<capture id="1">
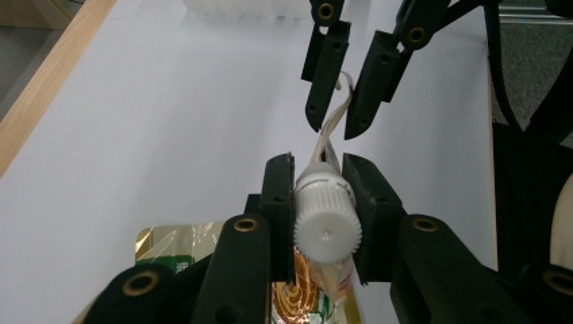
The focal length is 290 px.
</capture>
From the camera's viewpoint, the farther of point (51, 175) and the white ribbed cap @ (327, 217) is point (51, 175).
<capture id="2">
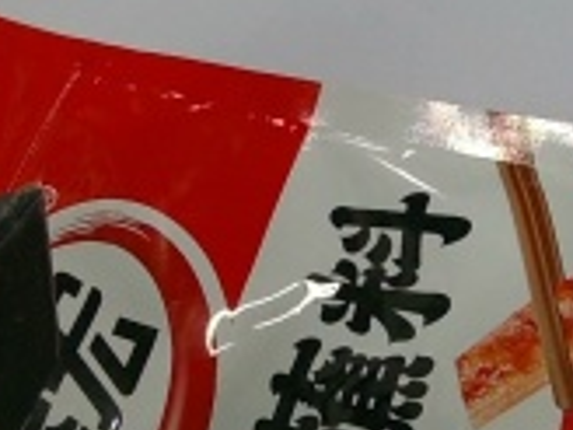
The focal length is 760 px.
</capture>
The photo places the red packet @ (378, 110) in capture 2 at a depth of 5.9 in.
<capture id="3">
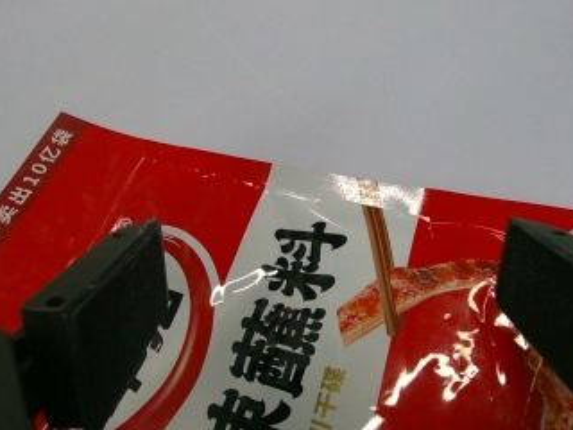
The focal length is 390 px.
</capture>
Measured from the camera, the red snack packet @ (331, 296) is 4.7 in away.
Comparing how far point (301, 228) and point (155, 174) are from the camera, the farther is point (155, 174).
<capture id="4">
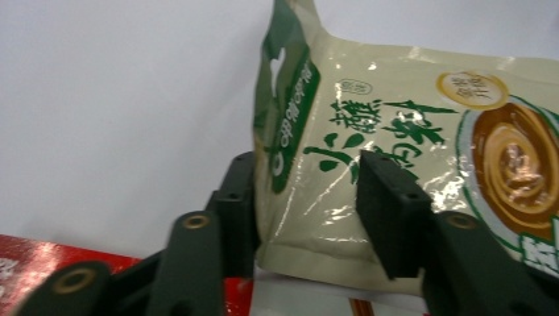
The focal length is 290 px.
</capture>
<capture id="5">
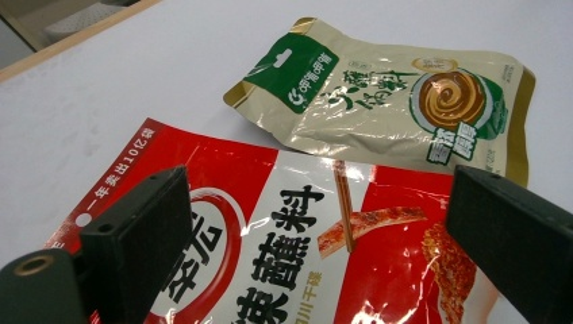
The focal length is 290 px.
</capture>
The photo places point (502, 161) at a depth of 6.0 in.
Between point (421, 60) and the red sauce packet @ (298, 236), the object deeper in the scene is point (421, 60).
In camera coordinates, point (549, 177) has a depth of 6.1 in.
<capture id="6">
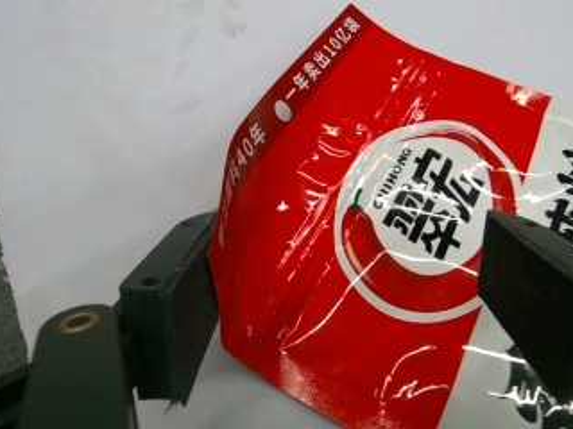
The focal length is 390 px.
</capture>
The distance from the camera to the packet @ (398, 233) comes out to 5.2 in.
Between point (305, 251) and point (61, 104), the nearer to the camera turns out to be point (305, 251).
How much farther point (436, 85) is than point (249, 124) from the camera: 1.1 in.
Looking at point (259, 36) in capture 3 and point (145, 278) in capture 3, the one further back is point (259, 36) in capture 3.
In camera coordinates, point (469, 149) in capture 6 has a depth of 5.9 in.
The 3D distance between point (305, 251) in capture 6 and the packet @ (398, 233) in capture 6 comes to 1.3 in.
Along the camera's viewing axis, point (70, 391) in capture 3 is 2.4 in out.
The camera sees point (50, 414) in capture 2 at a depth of 5.4 in.
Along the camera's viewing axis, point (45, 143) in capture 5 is 9.4 in out.
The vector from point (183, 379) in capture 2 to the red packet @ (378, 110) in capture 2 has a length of 2.5 in.
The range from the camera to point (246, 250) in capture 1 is 2.5 in.
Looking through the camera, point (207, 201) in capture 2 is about 5.9 in away.
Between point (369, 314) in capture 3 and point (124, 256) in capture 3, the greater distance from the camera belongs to point (369, 314) in capture 3.
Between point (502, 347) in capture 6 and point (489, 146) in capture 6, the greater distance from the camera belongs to point (489, 146) in capture 6.
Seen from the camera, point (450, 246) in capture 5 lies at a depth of 4.9 in.
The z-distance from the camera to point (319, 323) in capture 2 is 5.2 in.
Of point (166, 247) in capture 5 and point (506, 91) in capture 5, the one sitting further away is point (506, 91) in capture 5.
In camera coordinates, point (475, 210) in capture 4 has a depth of 3.9 in.
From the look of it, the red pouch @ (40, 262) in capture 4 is 4.3 in from the camera.
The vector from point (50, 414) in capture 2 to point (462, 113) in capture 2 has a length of 3.7 in.
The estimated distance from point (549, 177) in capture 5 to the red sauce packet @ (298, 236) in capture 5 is 5.4 in.
